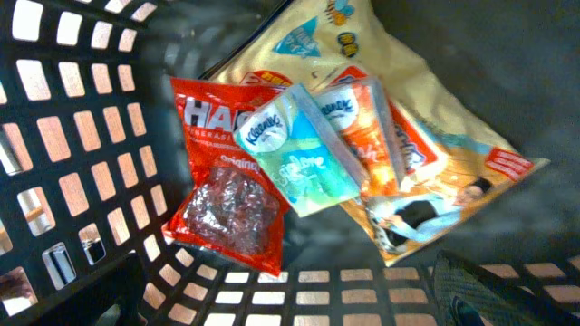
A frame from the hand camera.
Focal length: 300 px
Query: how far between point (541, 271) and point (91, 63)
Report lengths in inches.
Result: 14.0 inches.
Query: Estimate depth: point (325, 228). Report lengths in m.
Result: 0.265 metres.
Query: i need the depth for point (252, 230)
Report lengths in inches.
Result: 9.1 inches.
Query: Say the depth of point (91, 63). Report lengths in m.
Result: 0.195 metres.
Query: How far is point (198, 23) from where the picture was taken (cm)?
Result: 22.8 centimetres.
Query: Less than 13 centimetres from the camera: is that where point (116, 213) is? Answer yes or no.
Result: No.
